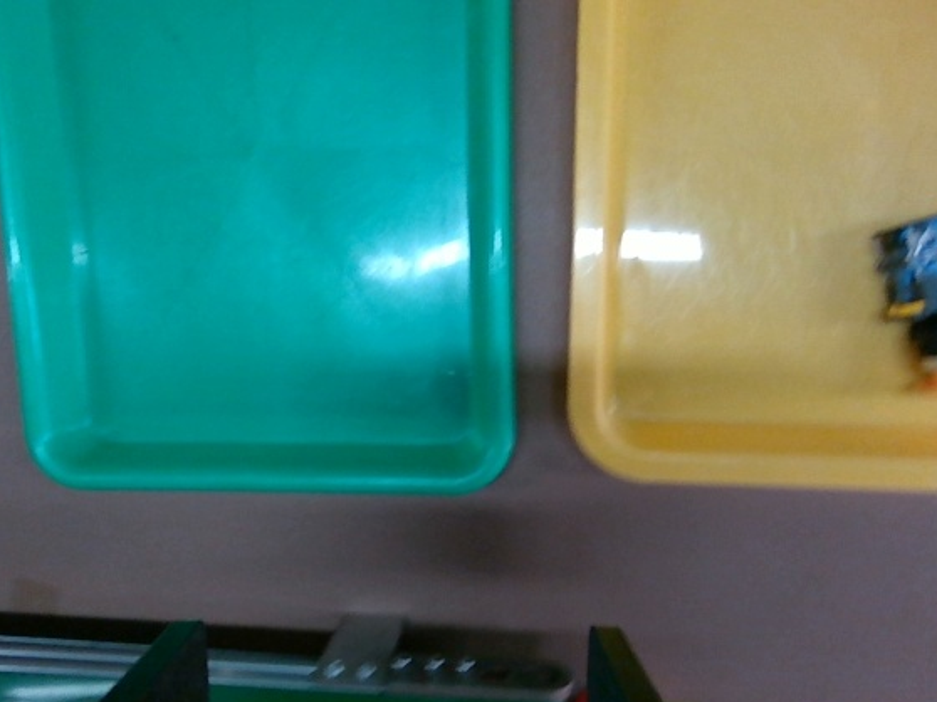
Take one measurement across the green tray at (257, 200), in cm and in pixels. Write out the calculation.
Physical span ~ 25.1 cm
Opposite edges: (7, 246), (509, 246)
Span in the image = 509 - 7 = 502 px
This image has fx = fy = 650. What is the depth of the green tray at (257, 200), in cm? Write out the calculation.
Distance from the camera = focal length * physical span / span in the image = 650 * 25.1 / 502 = 32.5 cm
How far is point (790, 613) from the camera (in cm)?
32.7
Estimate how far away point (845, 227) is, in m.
0.30
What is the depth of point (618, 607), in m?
0.34
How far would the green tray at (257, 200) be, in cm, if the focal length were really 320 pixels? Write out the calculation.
Distance from the camera = focal length * physical span / span in the image = 320 * 25.1 / 502 = 16.0 cm
